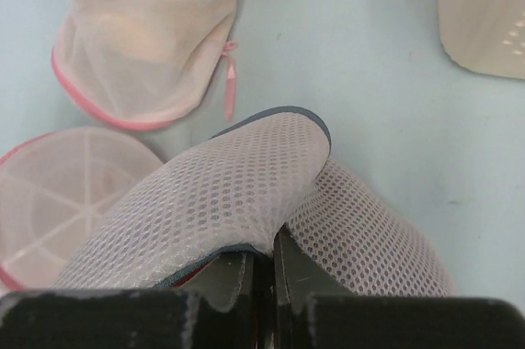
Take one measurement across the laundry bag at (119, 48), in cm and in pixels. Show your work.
True size ≈ 17.4 cm
Endpoints: (53, 48), (233, 48)
Size in the image = 233 − 53 = 180 px
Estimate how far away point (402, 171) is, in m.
0.29
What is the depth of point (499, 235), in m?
0.27
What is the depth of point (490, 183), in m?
0.27
